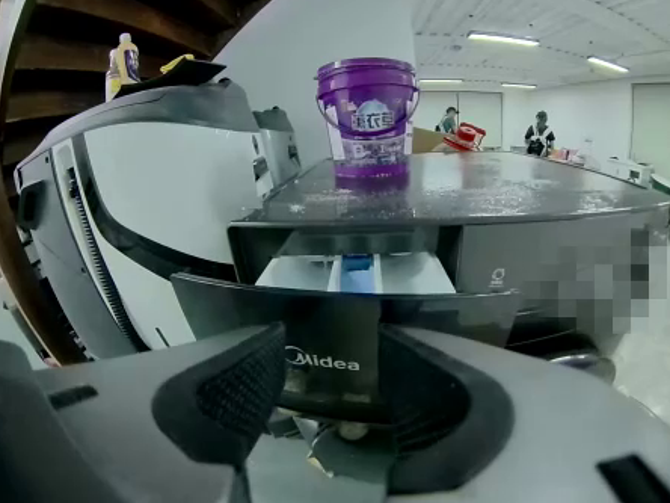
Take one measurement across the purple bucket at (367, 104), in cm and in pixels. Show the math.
True span ≈ 13.8 cm
Opposite edges: (323, 117), (411, 117)
Span in the image = 411 − 323 = 88 px
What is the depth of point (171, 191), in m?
0.361
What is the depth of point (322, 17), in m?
1.263
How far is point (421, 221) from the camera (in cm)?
16.6
